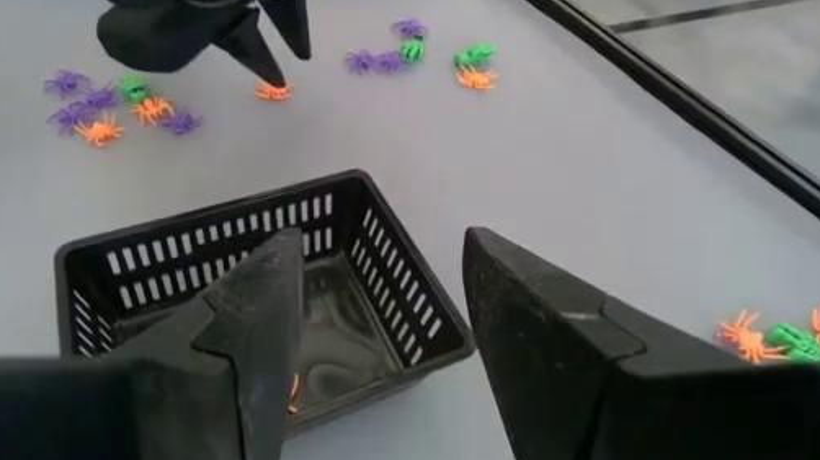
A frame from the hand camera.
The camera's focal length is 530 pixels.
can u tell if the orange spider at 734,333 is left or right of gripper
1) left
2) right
2) right
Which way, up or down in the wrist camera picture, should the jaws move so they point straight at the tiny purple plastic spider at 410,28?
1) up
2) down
1) up
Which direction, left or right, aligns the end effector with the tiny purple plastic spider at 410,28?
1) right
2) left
1) right
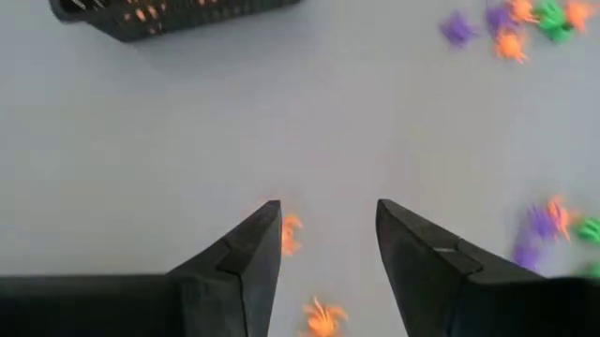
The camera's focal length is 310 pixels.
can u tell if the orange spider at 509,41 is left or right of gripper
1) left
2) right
2) right
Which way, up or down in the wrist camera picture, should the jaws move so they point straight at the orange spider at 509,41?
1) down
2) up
2) up
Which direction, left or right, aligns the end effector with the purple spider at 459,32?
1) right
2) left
1) right
